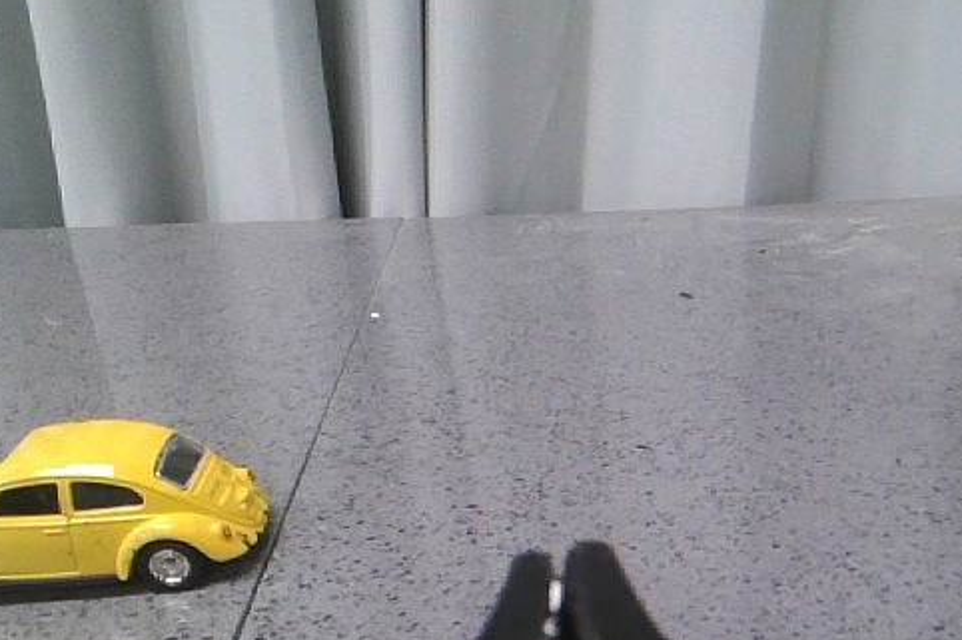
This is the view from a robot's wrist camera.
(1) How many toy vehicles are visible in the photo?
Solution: There is one toy vehicle.
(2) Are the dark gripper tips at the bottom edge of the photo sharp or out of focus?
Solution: Out of focus
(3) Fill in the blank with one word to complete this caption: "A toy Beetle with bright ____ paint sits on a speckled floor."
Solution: Yellow
(4) 0.3 m forward along the gripper axis — would that still leave it short of the car seen at [92, 503]?
Solution: no
